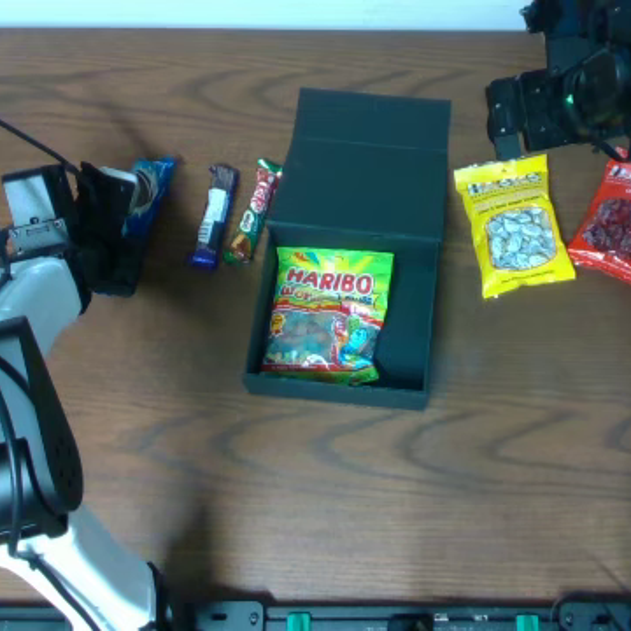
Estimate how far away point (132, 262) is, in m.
0.862
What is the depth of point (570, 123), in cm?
65.2
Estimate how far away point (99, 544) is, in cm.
60.5
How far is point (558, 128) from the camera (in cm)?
67.3
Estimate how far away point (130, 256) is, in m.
0.860
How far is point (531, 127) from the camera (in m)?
0.668
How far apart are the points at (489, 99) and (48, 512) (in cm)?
46.7
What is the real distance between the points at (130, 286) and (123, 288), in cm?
0.8
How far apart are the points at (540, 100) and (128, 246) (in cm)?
46.0
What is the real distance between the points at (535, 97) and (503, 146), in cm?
4.9
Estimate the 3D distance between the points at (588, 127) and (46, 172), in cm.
48.6
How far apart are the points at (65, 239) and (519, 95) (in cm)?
42.6
